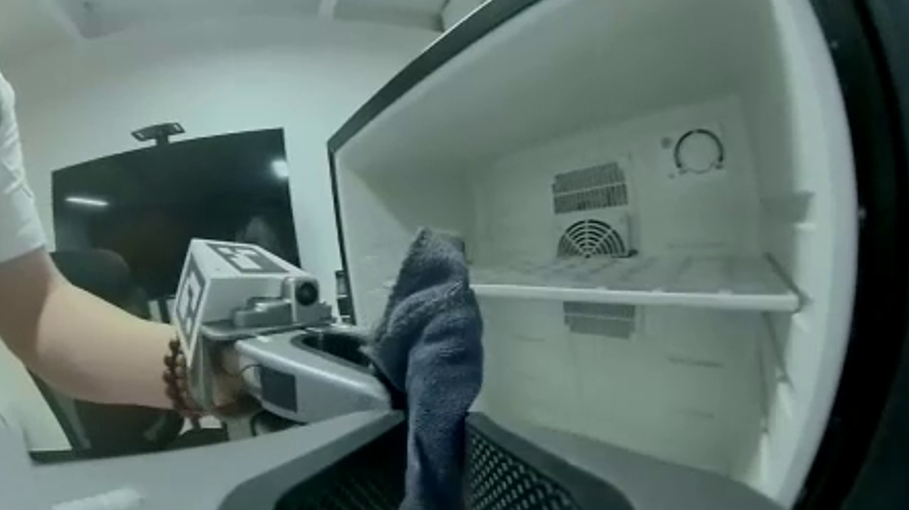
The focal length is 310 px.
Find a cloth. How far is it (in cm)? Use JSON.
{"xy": [433, 357], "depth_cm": 10.2}
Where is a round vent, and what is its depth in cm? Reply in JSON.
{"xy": [592, 234], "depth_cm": 32.3}
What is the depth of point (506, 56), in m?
0.17
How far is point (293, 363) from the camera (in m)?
0.14
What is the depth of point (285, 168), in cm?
136.5
